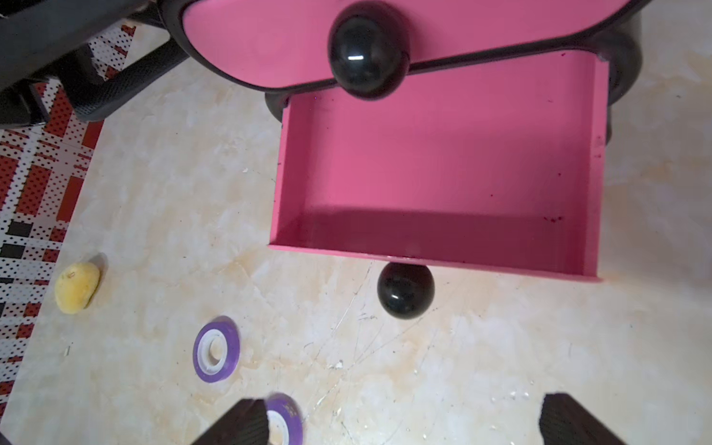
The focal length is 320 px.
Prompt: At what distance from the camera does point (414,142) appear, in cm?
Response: 18.4 centimeters

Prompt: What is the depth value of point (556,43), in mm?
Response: 112 millimeters

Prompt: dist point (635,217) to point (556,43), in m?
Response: 0.147 meters

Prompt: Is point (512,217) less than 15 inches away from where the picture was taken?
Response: yep

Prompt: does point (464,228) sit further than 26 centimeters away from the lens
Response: nope

